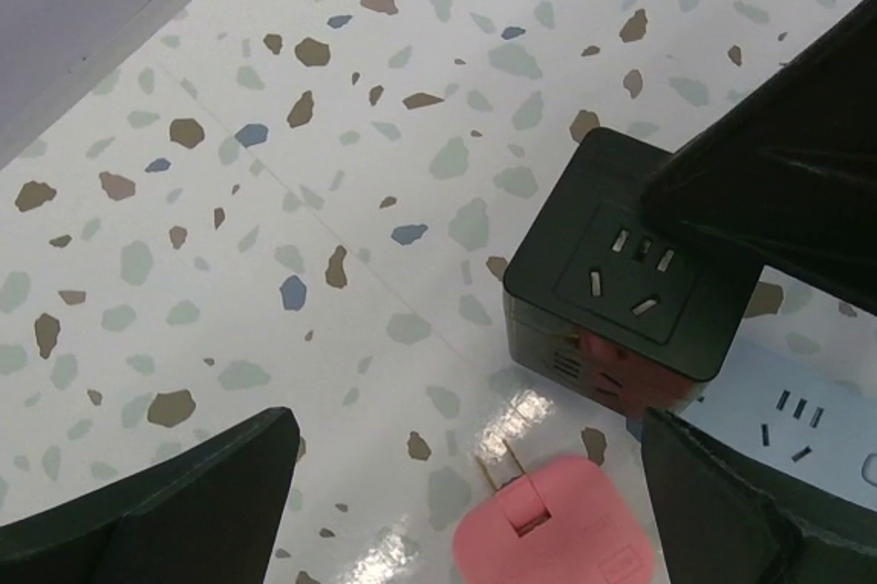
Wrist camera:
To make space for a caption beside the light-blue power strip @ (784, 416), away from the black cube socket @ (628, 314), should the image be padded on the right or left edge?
right

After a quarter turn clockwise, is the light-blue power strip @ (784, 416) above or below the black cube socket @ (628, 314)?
below

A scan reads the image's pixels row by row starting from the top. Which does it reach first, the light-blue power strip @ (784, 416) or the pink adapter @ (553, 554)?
the light-blue power strip

